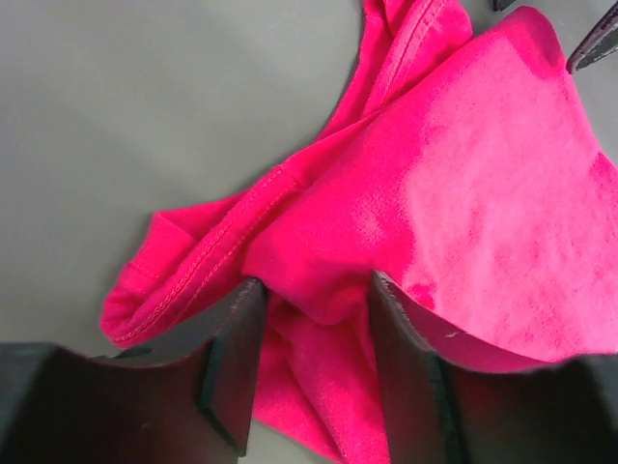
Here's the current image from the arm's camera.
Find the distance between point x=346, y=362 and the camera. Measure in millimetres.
154 mm.

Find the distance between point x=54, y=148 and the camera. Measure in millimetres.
125 mm.

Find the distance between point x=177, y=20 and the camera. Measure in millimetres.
143 mm.

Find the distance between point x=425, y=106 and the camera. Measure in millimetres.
163 mm.

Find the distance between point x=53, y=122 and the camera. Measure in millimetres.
125 mm.

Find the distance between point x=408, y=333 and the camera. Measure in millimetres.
86 mm.

